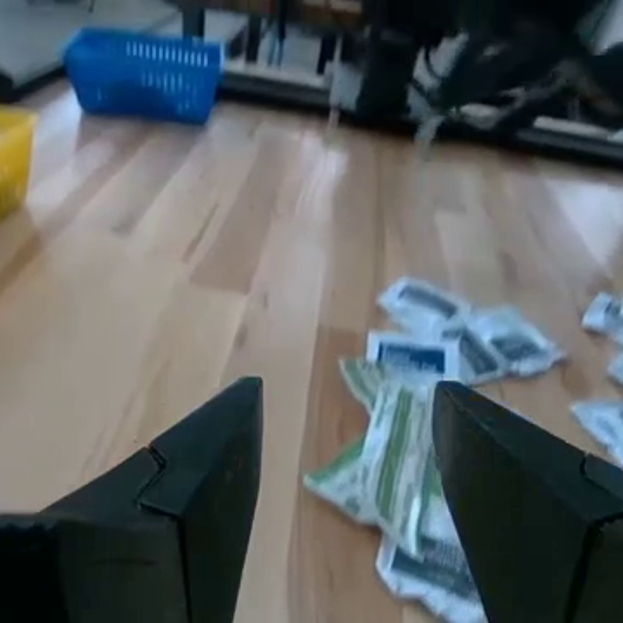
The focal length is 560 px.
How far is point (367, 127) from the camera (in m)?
0.660
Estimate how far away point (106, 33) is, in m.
0.578
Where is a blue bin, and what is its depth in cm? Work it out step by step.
Location: (142, 75)
Edges: (67, 67), (216, 82)
Size in the image = √((216 - 67)² + (82 - 67)²) = 150 px
Physical size ≈ 14.2 cm
Depth = focal length · physical size / size in the image = 560 · 14.2 / 150 = 53.0 cm
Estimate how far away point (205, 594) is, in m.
0.064
